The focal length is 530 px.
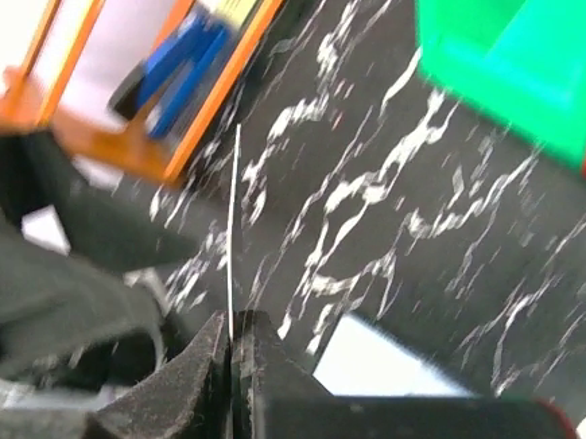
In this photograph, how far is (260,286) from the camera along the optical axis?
1.411 feet

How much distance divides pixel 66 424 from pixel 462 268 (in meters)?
0.299

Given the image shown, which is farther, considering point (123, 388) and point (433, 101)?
point (123, 388)

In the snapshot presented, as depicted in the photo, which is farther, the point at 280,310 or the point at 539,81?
the point at 280,310

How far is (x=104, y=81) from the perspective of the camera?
633mm

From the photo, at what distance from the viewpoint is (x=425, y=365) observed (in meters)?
0.299

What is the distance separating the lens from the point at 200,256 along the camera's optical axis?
50.5 cm

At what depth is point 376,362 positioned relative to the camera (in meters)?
0.320

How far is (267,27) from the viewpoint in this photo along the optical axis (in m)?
0.517

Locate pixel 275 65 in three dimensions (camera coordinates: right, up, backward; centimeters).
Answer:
(-1.7, 14.1, -49.8)

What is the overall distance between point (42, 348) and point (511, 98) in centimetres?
25.1

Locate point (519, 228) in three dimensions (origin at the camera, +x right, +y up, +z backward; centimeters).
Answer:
(12.2, -0.5, -29.3)

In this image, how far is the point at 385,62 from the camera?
1.308 feet

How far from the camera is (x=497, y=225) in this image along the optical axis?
302mm

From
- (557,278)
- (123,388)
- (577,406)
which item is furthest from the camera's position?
(123,388)

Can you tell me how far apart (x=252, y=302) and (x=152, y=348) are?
4.55 inches

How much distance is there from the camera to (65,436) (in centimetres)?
3.3

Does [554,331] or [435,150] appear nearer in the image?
[554,331]

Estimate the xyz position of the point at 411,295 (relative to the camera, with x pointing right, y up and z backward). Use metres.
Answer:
(0.073, -0.047, -0.328)

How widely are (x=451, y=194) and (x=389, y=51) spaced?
0.130 meters

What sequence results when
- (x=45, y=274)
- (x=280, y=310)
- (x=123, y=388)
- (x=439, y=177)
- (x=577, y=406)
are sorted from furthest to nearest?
(x=123, y=388)
(x=280, y=310)
(x=439, y=177)
(x=577, y=406)
(x=45, y=274)

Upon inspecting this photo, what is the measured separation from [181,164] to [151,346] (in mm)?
183

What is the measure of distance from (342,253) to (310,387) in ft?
0.951
